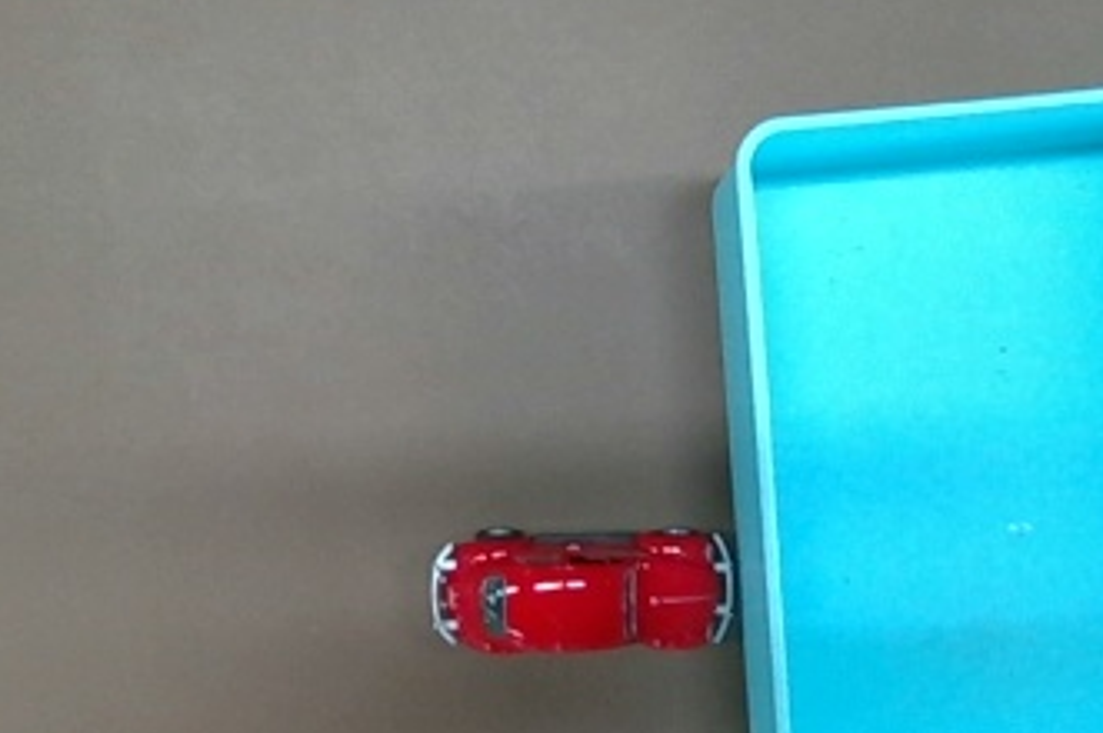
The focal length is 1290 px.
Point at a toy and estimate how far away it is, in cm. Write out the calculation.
Position in the image: (581, 591)
Opposite edges: (581, 534), (581, 651)
Span in pixels = 651 - 534 = 117 px
True span ≈ 4.4 cm
Distance from the camera = focal length * true span / span in pixels = 1290 * 4.4 / 117 = 48.5 cm
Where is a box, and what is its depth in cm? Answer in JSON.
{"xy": [1051, 504], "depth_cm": 50.8}
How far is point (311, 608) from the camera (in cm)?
52.2
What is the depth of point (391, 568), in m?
0.520
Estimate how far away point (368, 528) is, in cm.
51.8
